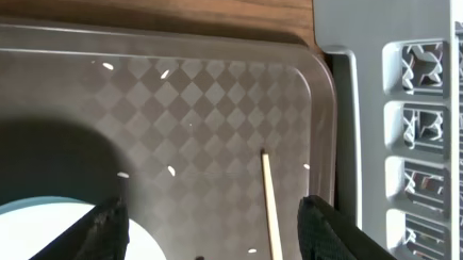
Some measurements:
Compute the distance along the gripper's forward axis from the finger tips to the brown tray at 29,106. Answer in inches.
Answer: 3.2in.
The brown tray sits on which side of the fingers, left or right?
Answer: Left.
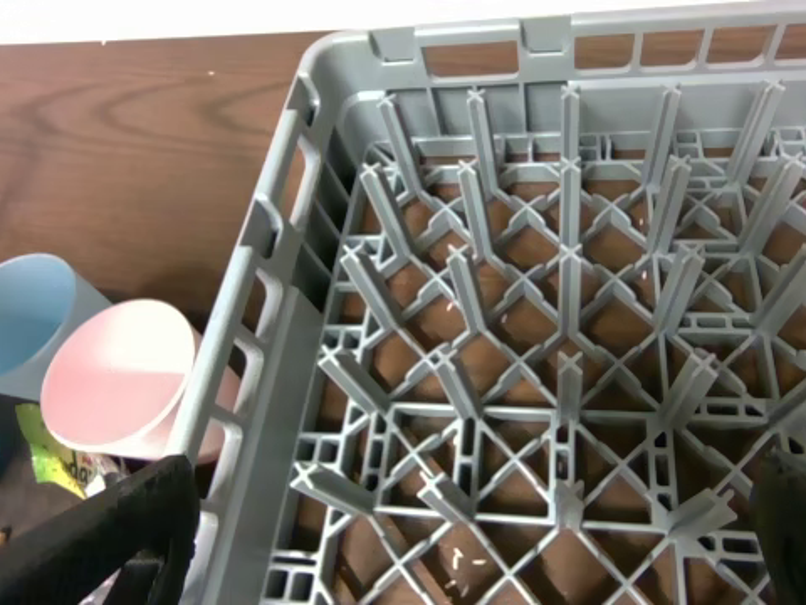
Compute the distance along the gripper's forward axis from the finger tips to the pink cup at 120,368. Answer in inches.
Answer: 6.0in.
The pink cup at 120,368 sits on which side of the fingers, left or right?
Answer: Left.
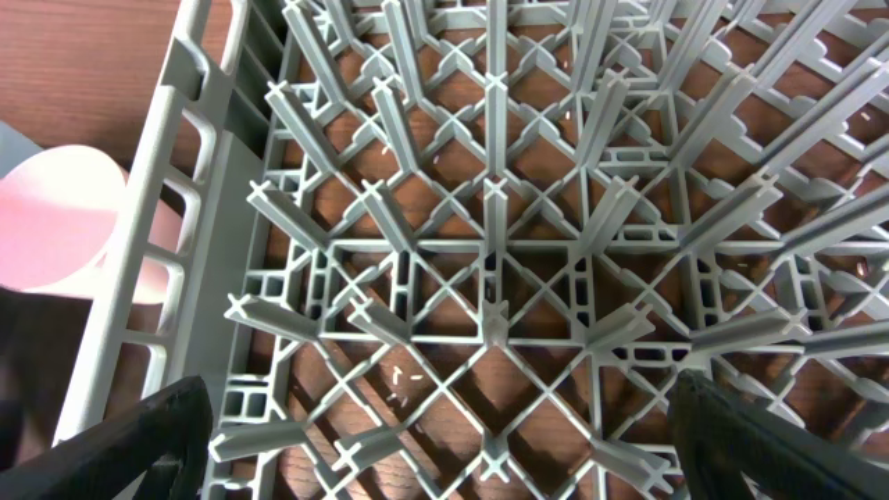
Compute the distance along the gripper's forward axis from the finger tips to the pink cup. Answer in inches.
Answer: 5.5in.
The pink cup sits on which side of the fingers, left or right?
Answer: Left.
